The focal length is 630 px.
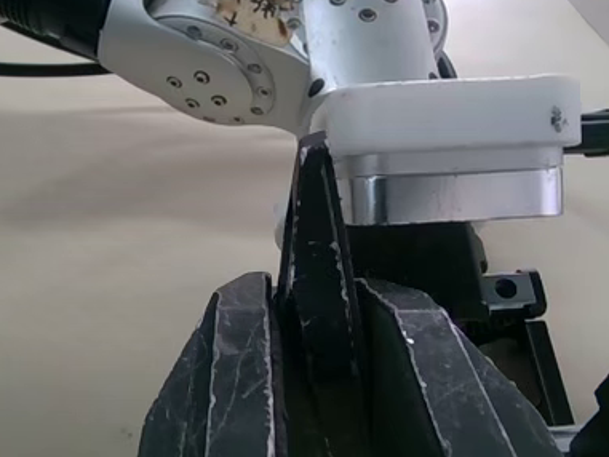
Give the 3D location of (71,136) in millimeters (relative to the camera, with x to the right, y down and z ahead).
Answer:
(-109, -43, 285)

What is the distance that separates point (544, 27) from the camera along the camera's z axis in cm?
40.9

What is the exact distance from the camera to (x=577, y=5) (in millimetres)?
437

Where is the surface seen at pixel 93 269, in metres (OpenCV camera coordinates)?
(-0.080, 0.015, 0.233)

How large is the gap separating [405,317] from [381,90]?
0.195ft

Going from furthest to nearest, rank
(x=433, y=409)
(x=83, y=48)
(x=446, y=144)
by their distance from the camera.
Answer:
1. (x=83, y=48)
2. (x=446, y=144)
3. (x=433, y=409)

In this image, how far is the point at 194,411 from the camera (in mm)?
64

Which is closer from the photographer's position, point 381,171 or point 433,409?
point 433,409

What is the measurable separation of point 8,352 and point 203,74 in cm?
11.5

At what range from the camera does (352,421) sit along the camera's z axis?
8.1cm

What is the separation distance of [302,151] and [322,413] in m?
0.039

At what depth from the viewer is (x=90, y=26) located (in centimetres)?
20.7

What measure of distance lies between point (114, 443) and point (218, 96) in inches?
4.71

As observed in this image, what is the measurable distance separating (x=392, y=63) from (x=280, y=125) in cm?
5.3

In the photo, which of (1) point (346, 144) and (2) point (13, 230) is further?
(2) point (13, 230)

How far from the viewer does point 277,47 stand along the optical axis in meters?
0.200

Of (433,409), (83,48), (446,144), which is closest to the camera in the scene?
(433,409)

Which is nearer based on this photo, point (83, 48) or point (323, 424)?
point (323, 424)

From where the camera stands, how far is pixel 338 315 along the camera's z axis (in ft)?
0.270

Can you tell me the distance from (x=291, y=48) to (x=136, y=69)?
0.057 metres

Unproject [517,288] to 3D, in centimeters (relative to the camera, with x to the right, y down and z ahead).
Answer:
(6.1, 1.7, 18.3)

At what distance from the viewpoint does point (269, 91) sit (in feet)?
0.702

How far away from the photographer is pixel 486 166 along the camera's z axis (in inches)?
4.85
